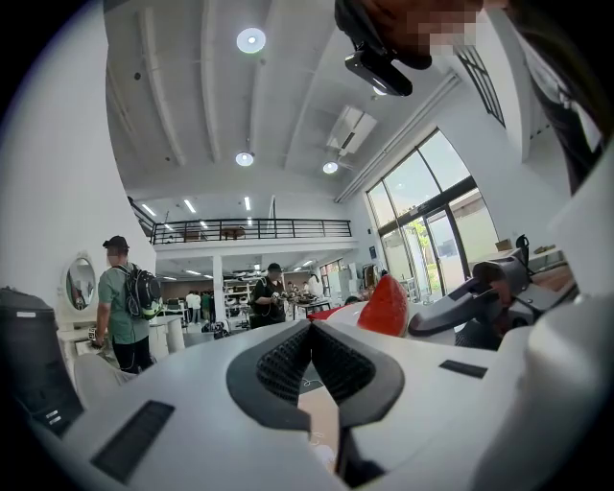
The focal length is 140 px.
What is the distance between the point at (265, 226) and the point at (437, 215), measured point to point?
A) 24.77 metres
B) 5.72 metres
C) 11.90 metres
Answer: B
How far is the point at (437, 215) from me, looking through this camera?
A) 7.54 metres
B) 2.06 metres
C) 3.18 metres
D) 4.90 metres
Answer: C
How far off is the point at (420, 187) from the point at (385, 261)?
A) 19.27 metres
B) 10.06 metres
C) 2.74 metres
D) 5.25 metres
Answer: C
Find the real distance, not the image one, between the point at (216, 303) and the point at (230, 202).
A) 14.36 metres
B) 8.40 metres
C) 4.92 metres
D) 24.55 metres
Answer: C
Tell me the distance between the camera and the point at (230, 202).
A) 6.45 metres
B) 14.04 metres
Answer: A
